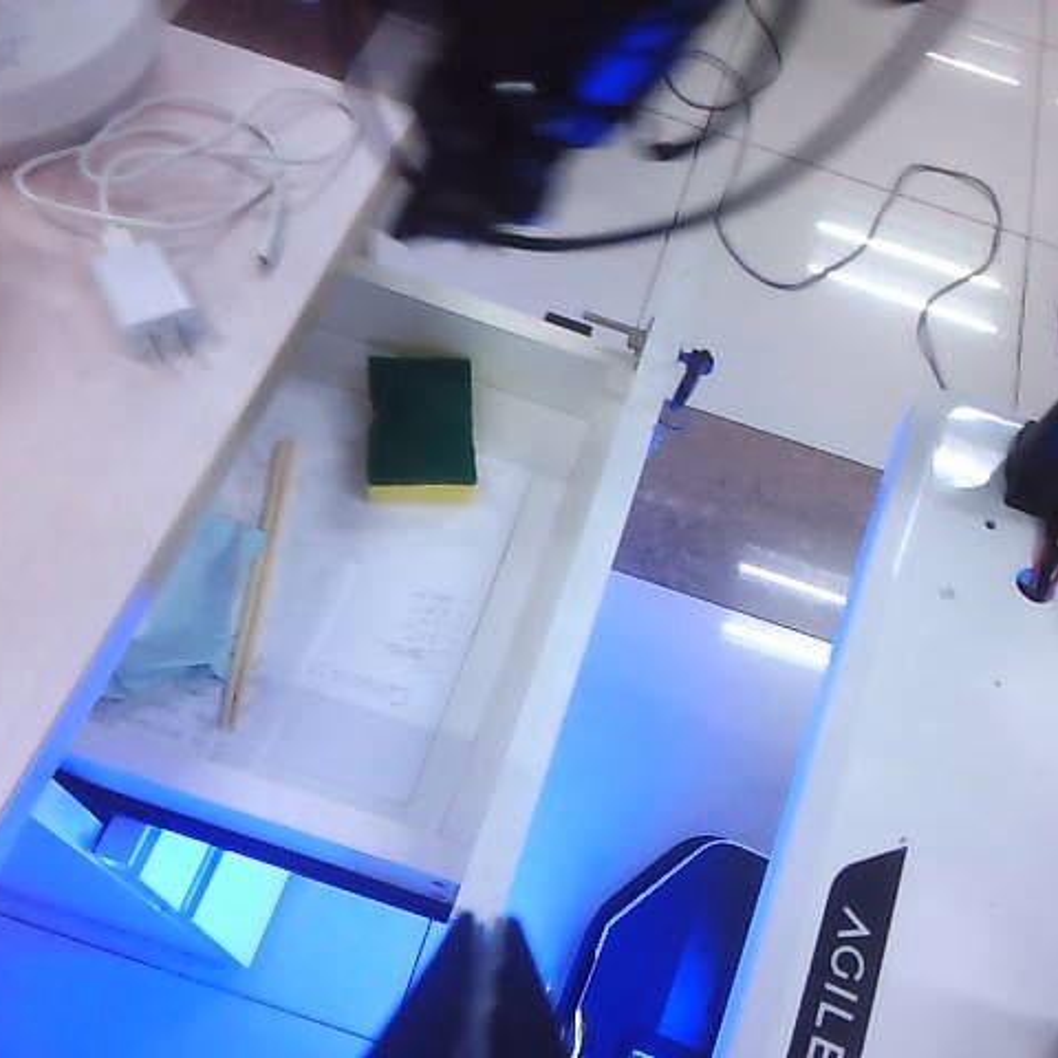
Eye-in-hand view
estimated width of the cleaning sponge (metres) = 0.070
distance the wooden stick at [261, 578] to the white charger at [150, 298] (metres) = 0.199
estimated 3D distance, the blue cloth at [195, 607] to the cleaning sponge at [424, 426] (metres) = 0.188
